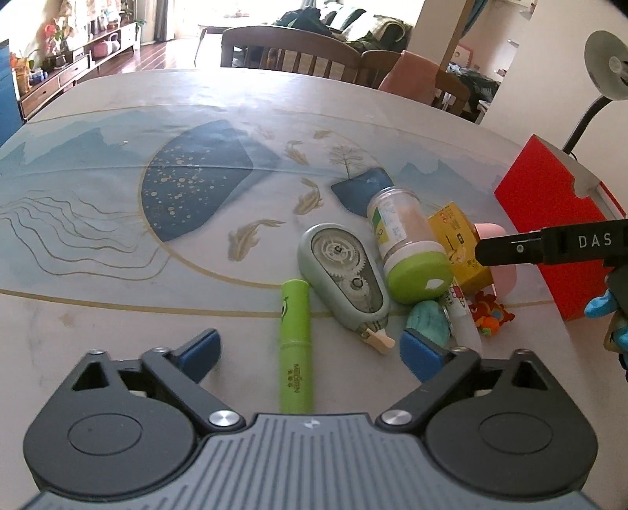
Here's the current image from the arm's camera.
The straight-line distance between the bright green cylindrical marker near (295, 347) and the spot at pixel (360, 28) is 2380 mm.
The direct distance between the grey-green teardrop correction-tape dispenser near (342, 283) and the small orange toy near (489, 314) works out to 123 mm.
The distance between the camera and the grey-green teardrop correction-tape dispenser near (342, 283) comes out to 183 mm.
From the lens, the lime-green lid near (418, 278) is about 172 mm away.
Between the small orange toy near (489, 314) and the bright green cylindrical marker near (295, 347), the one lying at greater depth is the small orange toy.
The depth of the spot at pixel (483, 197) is 330 mm.
